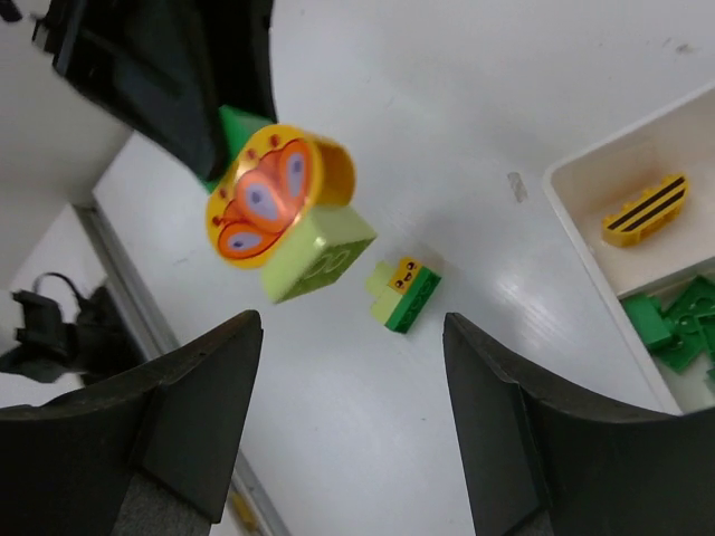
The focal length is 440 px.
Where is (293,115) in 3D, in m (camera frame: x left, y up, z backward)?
(0.092, 0.185, -0.543)

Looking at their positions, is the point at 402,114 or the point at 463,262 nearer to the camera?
the point at 463,262

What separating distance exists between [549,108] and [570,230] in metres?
0.175

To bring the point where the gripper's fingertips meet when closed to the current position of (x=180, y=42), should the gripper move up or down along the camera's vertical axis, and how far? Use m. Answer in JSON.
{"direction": "up", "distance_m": 0.107}

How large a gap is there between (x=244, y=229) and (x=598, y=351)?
0.288 m

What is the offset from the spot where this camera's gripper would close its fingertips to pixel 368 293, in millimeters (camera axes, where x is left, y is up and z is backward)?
(-6, -9, -288)

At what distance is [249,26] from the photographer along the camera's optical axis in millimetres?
208

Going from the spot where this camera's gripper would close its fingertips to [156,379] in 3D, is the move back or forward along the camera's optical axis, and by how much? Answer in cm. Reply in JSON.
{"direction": "back", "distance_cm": 6.2}

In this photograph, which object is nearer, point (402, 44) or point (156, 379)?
point (156, 379)

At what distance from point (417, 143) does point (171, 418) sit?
409 mm

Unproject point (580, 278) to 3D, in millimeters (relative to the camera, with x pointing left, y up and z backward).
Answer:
(-172, -11, -352)

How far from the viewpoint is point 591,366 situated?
33.4cm

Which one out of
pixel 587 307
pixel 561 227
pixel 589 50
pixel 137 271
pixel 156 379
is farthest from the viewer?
pixel 137 271

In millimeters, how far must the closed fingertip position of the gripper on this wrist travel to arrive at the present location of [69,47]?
160

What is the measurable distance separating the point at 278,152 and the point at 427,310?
0.879 ft

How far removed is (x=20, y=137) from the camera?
0.619 metres

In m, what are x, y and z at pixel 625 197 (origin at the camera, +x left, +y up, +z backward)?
(-0.201, 0.053, -0.340)

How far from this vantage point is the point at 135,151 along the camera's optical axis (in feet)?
2.241

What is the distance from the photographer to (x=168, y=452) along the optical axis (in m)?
0.082

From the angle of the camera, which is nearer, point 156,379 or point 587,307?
point 156,379

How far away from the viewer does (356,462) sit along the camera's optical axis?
15.81 inches

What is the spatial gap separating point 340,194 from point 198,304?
424 mm

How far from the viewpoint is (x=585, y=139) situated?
37.5cm

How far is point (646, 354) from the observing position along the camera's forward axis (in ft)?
0.793

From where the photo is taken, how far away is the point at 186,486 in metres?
0.089

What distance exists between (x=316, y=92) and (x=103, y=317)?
41.6cm

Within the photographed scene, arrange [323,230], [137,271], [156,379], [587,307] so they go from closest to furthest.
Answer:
[156,379] → [323,230] → [587,307] → [137,271]
